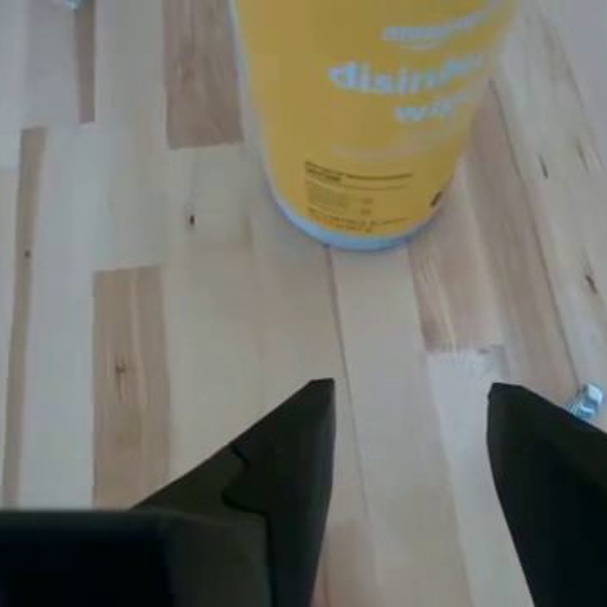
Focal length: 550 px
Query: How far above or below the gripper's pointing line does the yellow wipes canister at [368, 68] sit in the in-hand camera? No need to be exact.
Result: Up by 7 cm
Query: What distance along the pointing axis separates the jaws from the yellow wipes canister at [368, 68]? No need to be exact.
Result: 10 cm
